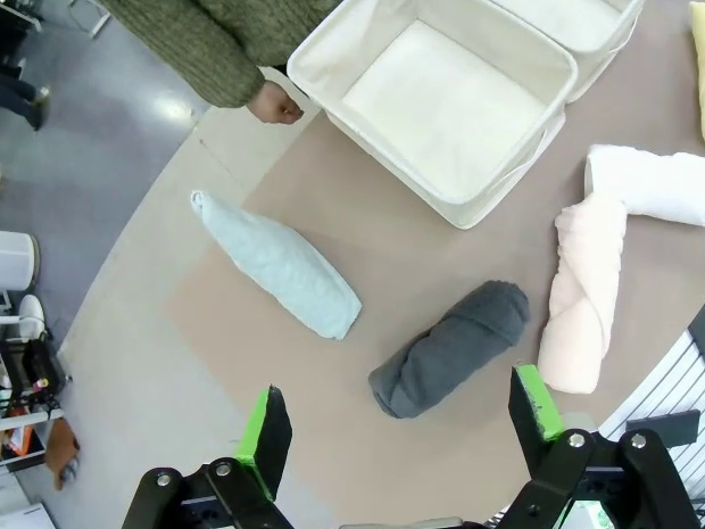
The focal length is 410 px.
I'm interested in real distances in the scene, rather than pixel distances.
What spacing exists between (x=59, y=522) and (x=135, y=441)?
1.591 metres

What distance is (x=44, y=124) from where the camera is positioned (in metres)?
2.290

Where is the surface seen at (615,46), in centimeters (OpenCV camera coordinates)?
(32.9, -27.4, 38.9)

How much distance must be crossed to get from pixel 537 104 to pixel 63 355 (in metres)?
2.678

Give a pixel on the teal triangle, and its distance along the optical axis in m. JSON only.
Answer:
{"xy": [281, 265], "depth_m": 0.475}

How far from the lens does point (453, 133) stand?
20.52 inches

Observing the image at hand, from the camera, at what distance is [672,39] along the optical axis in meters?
0.418

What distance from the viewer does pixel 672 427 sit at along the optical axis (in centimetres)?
50.6

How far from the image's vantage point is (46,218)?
2187 millimetres

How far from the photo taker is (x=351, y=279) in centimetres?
56.4

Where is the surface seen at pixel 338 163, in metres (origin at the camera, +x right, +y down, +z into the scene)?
(-0.020, -0.144, 0.578)

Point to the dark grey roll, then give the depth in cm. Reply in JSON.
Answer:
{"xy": [451, 347], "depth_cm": 44.7}

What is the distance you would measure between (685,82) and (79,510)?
11.425 feet

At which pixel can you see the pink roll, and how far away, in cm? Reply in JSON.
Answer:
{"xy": [585, 291], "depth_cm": 39.8}

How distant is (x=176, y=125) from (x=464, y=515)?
197.4 centimetres

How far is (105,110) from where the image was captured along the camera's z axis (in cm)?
204.4

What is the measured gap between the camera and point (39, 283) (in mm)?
2183

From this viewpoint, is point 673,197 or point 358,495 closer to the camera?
point 673,197

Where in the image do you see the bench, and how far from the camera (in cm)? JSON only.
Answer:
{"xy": [446, 253], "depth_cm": 52.4}

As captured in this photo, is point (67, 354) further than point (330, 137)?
Yes

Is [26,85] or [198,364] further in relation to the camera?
[26,85]
